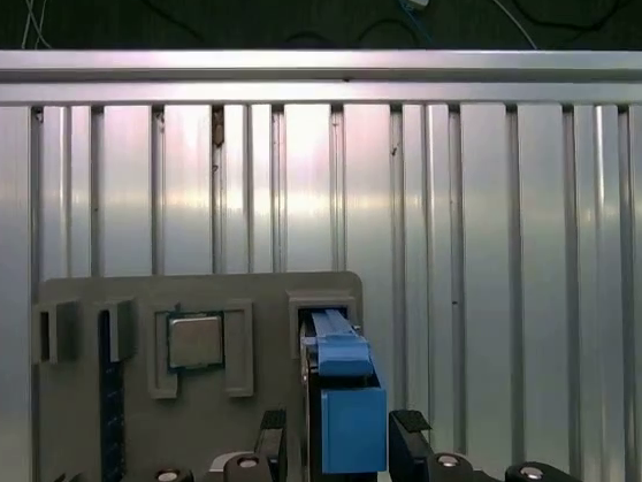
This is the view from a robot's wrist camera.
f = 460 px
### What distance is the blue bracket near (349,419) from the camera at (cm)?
about 14.2 cm

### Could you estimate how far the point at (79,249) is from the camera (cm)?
about 29.7 cm

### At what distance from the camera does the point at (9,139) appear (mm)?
about 298 mm

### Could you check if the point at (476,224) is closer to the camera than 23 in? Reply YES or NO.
YES

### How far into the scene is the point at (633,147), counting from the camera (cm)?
about 31.9 cm

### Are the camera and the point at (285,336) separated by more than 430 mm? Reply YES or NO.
NO

